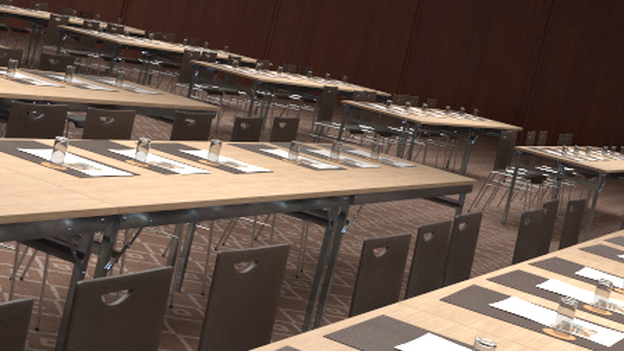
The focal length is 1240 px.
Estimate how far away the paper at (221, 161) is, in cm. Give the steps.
Edges: (181, 148), (266, 173)
Physical size ≈ 44.3 cm
Size in pixels = √((266 − 181)² + (173 − 148)²) = 89 px
Distance = focal length × physical size / size in pixels = 1240 × 44.3 / 89 = 617.2 cm
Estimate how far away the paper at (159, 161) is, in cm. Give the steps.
Edges: (111, 147), (204, 174)
Physical size ≈ 43.6 cm
Size in pixels = √((204 − 111)² + (174 − 147)²) = 97 px
Distance = focal length × physical size / size in pixels = 1240 × 43.6 / 97 = 557.4 cm
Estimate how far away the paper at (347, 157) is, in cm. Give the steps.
Edges: (302, 151), (380, 165)
Physical size ≈ 48.9 cm
Size in pixels = √((380 − 302)² + (165 − 151)²) = 79 px
Distance = focal length × physical size / size in pixels = 1240 × 48.9 / 79 = 767.5 cm
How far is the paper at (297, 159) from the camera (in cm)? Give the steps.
Edges: (262, 147), (337, 169)
Physical size ≈ 44.5 cm
Size in pixels = √((337 − 262)² + (169 − 147)²) = 78 px
Distance = focal length × physical size / size in pixels = 1240 × 44.5 / 78 = 707.4 cm
